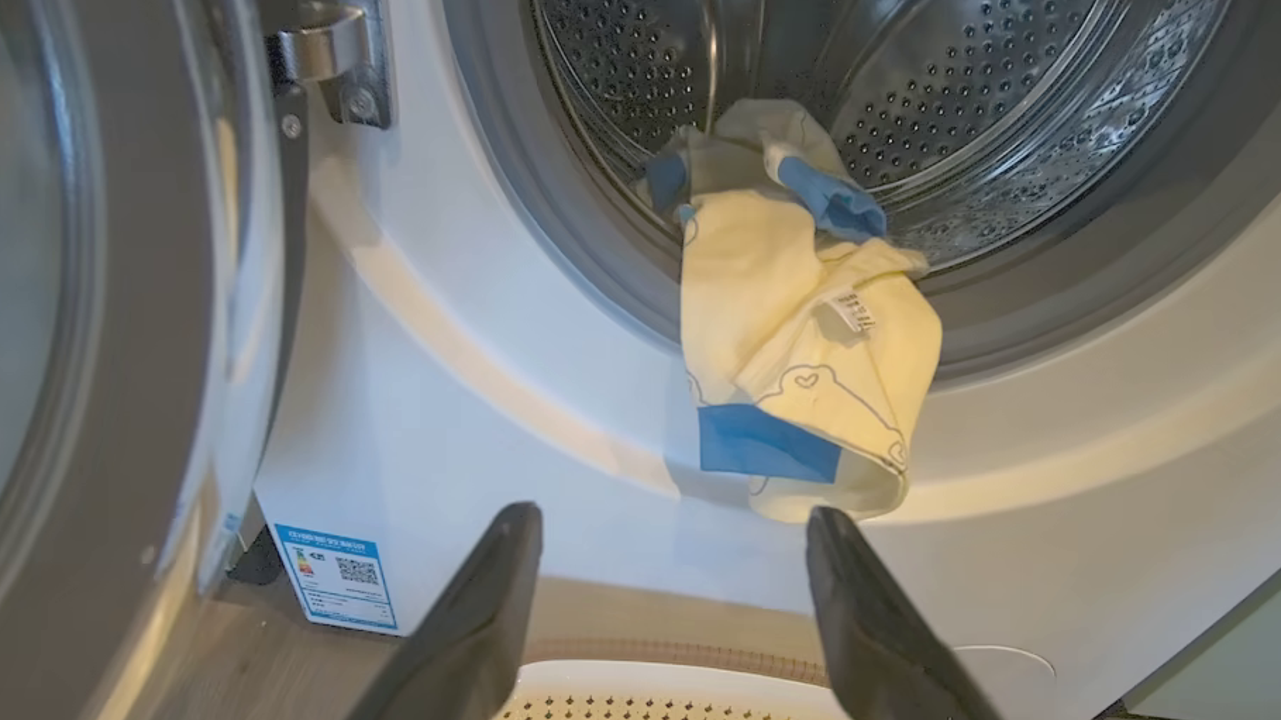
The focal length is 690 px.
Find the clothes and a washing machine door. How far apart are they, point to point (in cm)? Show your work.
Clothes: at (792, 340), depth ≈ 29.0 cm
Washing machine door: at (138, 357), depth ≈ 16.2 cm
Difference across the image ≈ 18.0 cm
Depth difference = 29.0 − 16.2 = 12.8 cm
Distance = √(difference across the image² + depth difference²) = √(18.0² + 12.8²) = 22.1 cm
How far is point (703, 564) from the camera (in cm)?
40.6
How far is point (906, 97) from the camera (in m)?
0.553
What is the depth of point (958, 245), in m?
0.372
